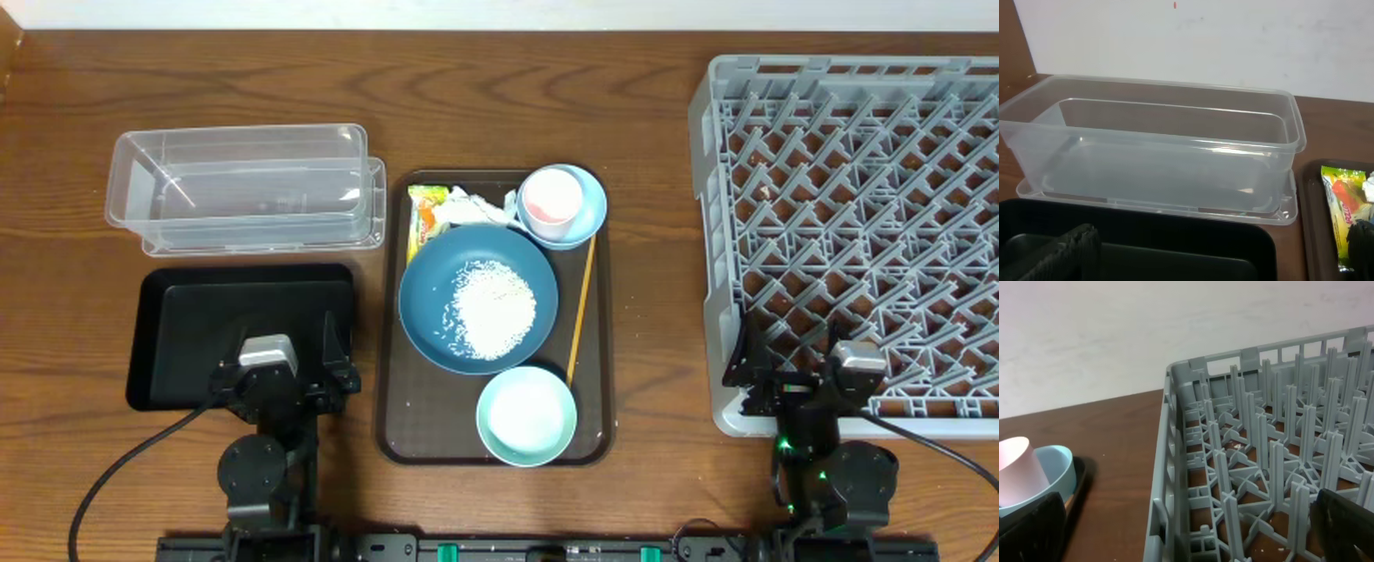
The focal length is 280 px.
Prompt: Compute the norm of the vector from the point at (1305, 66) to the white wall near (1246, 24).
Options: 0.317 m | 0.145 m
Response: 0.145 m

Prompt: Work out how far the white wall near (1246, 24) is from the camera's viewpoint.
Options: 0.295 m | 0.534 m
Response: 0.534 m

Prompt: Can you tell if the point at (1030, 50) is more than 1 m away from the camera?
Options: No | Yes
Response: No

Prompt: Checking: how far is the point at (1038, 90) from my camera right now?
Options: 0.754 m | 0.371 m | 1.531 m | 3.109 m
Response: 0.371 m

